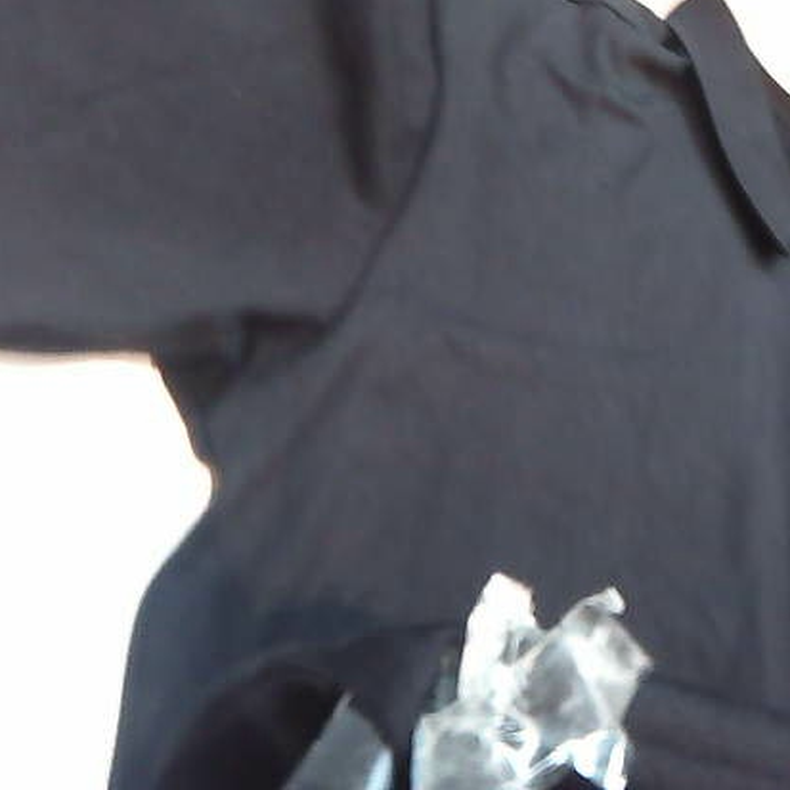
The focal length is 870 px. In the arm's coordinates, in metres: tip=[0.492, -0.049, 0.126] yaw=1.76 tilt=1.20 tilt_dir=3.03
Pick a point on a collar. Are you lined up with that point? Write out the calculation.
Collar: at (735, 123)
Where the gripper would land if it went straight down: (140, 763)
Error right in the picture ≈ 0.181 m
Error up in the picture ≈ 0.264 m
Picture right, in the arm's axes = (cos(yaw), sin(yaw)) = (cos(1.76), sin(1.76)) = (-0.188, 0.982)
Picture up, in the arm's axes = (-sin(yaw), cos(yaw)) = (-0.982, -0.188)
Move = error right × picture right + error up × picture up = 0.181 × (-0.188, 0.982) + 0.264 × (-0.982, -0.188) = (-0.293, 0.128) m
New position = tip + move = (0.492, -0.049) + (-0.293, 0.128) = (0.199, 0.079) m
Length of the move = √((-0.293)² + 0.128²) = 0.320 m
Lined up (within 0.02 m)? 0.320 ≥ 0.02, so no
